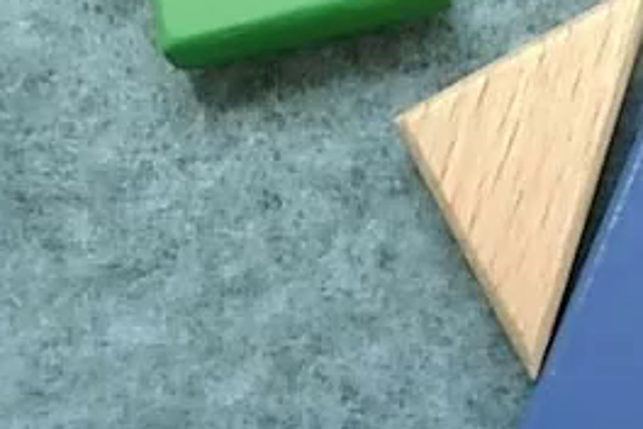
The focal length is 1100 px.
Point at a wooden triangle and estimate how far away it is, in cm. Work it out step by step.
Position in the image: (510, 142)
Endpoints: (401, 117), (597, 177)
Size in pixels = sqrt((597 - 401)^2 + (177 - 117)^2) = 205 px
Real size ≈ 2.3 cm
Distance from the camera = focal length * real size / size in pixels = 1100 * 2.3 / 205 = 12.3 cm
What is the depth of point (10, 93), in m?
0.14
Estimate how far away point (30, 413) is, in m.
0.14
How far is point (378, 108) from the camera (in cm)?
13.6
